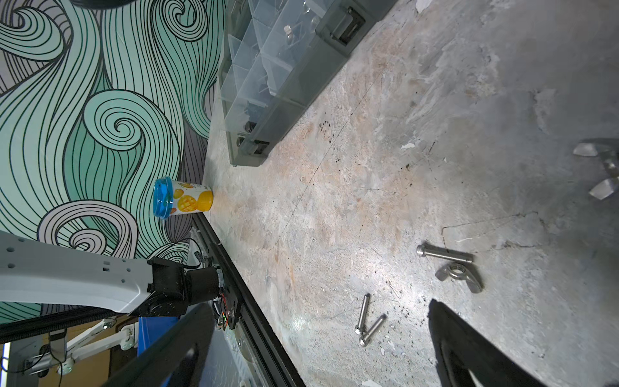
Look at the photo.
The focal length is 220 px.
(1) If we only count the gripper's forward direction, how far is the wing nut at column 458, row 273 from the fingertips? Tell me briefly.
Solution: 5.0 centimetres forward.
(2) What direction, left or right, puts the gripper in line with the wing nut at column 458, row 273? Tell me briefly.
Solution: Right, I think.
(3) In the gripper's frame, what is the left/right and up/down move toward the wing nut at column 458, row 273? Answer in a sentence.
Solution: The gripper should go 10.0 centimetres right and 2.7 centimetres down.
